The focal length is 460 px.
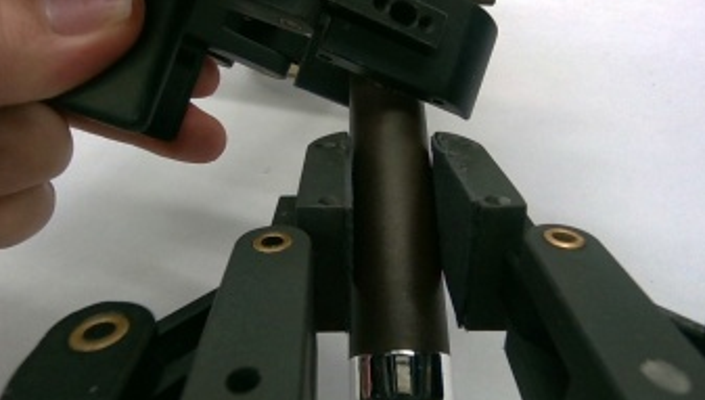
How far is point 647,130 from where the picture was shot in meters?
0.21

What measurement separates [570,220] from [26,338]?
0.23m

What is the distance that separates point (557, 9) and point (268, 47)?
239mm

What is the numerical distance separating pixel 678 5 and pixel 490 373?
271 millimetres

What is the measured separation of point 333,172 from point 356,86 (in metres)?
0.04

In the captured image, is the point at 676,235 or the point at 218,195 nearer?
the point at 676,235

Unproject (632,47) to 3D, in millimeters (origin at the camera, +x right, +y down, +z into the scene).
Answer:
(163, -89, 257)

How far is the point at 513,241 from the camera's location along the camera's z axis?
0.251 ft

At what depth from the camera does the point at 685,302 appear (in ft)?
0.52

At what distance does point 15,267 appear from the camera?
216 millimetres

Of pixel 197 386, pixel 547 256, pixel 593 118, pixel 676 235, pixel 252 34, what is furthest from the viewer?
pixel 593 118

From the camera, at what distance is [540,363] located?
6.9cm

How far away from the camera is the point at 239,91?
0.931 ft

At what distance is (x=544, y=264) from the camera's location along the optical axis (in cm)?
6.7

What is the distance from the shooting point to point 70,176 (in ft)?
0.83

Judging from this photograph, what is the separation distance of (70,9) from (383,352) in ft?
0.28

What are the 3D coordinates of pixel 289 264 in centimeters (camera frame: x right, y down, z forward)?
(-0.9, 1.0, 6.8)

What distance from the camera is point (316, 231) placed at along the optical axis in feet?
0.25

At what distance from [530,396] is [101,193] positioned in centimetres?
23.5

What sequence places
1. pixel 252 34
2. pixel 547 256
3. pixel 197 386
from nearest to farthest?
pixel 197 386
pixel 547 256
pixel 252 34

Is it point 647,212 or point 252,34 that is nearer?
point 252,34

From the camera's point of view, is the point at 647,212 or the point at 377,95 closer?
the point at 377,95

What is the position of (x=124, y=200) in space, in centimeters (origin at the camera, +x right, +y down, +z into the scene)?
(-11.7, 0.0, 23.5)
